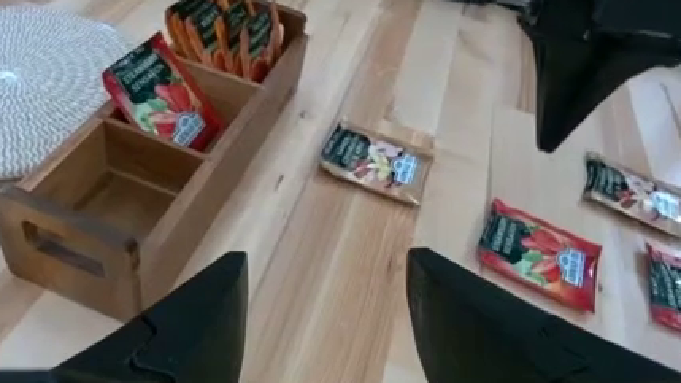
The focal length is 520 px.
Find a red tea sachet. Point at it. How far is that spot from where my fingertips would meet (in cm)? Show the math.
Where the fingertips would meet: at (332, 276), depth ≈ 11.0 cm
Red tea sachet: at (537, 253), depth ≈ 33.0 cm
Ahead = object depth - fingertip depth = 33.0 - 11.0 = 22.0 cm
Right of the fingertips ≈ 15.3 cm
Down from the fingertips ≈ 2.4 cm
Total distance = √(ahead² + right² + down²) = √(22.0² + 15.3² + 2.4²) = 26.9 cm
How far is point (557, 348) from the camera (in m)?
0.06
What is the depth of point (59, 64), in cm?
38.6
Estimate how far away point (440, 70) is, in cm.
48.9
